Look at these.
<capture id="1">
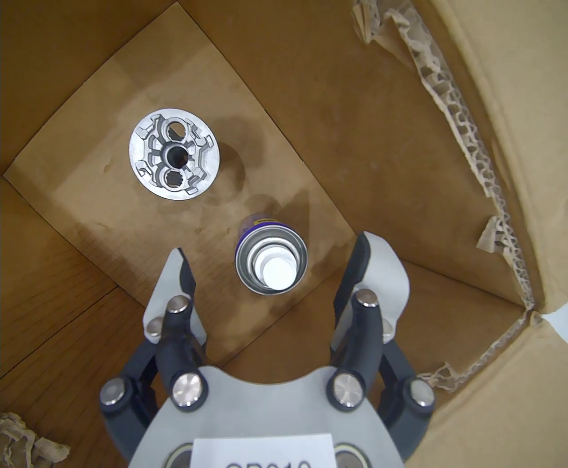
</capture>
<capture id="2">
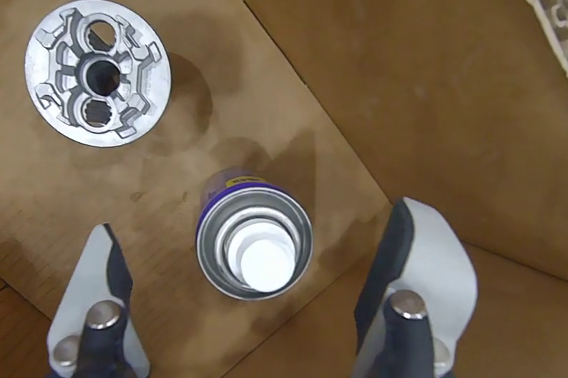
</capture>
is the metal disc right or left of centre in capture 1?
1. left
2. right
1
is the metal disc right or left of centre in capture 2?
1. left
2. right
1
